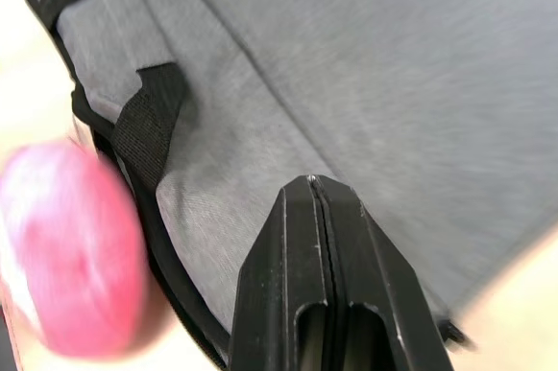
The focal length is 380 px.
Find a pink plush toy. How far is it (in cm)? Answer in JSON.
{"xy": [63, 231], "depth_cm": 12.4}
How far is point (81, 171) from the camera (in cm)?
13.9
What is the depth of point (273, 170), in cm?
15.2
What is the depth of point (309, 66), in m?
0.173
